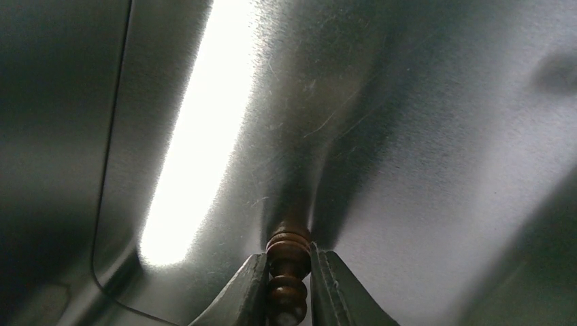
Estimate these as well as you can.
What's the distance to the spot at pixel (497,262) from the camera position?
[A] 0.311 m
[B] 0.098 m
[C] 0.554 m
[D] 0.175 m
[B] 0.098 m
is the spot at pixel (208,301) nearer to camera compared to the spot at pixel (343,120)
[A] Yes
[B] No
[B] No
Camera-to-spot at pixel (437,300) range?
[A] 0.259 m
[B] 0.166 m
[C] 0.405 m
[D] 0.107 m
[D] 0.107 m
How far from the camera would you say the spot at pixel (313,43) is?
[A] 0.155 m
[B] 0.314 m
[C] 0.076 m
[C] 0.076 m
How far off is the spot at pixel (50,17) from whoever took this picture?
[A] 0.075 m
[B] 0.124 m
[A] 0.075 m
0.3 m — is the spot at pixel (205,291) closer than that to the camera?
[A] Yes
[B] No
[A] Yes
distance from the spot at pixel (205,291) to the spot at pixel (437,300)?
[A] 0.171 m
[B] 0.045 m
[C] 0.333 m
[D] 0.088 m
[D] 0.088 m
